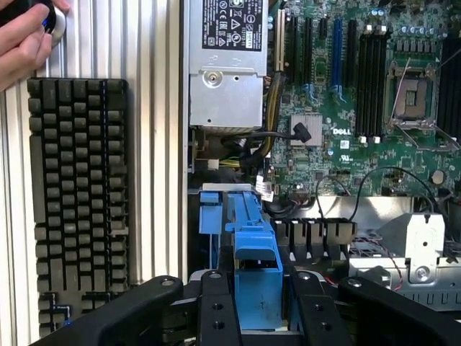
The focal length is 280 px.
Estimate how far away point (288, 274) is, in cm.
11.8
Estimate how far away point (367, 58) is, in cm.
39.5
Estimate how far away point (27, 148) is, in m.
0.392
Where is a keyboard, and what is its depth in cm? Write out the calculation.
Location: (77, 122)
Edges: (33, 207), (128, 206)
Apparent span = √((128 − 33)² + (207 − 206)²) = 95 px
Actual span ≈ 12.1 cm
Distance = focal length × actual span / apparent span = 280 × 12.1 / 95 = 35.7 cm
